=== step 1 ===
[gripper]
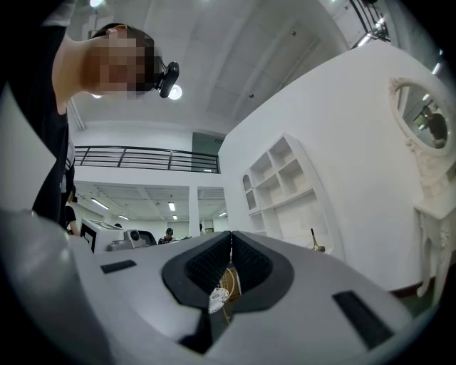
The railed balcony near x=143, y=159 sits 2.51 meters from the camera.
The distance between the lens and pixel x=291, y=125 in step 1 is 1.15 meters.
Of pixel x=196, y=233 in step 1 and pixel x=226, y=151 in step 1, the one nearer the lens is pixel x=196, y=233 in step 1.
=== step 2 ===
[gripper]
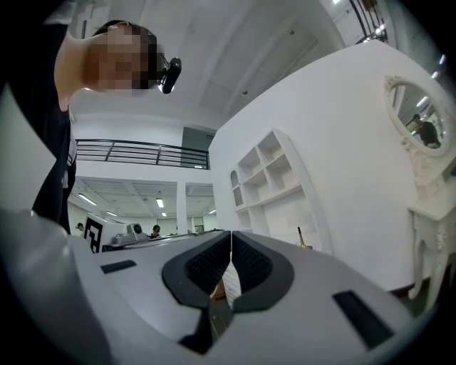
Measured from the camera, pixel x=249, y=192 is 1.31 meters away.
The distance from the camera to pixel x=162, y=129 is 3.21 meters.
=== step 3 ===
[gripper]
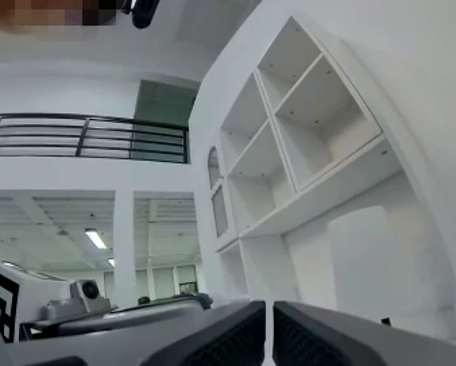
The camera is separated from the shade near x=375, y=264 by 0.23 meters.
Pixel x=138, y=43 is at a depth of 3.72 meters.
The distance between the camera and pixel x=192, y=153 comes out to 2.71 meters.
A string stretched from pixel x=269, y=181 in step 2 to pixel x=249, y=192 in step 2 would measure 0.37 meters.
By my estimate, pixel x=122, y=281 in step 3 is 1.79 meters from the camera.
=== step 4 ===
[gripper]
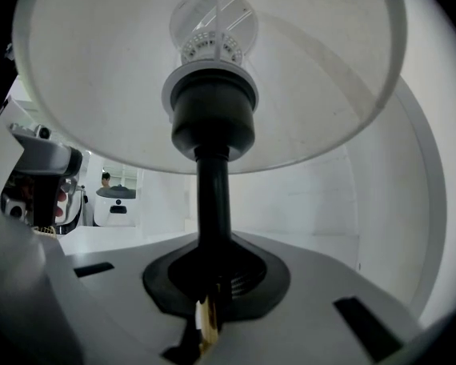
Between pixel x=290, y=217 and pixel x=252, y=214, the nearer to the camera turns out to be pixel x=290, y=217.
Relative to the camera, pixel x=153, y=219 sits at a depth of 0.47 meters.
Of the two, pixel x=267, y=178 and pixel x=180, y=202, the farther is pixel x=180, y=202.
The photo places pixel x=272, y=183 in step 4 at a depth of 0.33 meters.
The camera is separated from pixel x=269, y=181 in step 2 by 0.99 meters.
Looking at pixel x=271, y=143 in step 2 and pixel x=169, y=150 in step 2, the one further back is pixel x=169, y=150 in step 2.
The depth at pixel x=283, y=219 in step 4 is 0.30 meters.
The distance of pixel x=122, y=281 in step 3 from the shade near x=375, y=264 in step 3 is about 2.16 meters.
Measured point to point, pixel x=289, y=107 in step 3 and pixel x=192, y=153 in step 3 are 2.19 meters apart.
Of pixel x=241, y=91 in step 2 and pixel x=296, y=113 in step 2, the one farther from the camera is pixel x=241, y=91 in step 2.
